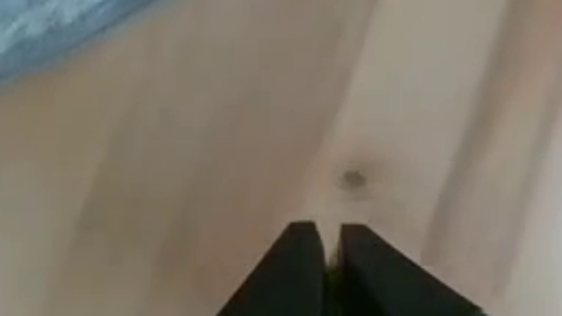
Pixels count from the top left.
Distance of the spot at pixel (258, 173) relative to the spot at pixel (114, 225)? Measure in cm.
About 3.2cm
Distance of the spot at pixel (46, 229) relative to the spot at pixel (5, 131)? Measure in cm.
About 2.1cm
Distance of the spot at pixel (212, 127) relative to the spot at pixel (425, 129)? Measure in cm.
About 5.0cm
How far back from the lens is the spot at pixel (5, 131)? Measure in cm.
About 13.6cm
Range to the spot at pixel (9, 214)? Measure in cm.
About 13.9cm
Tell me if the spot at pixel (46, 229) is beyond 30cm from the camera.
No
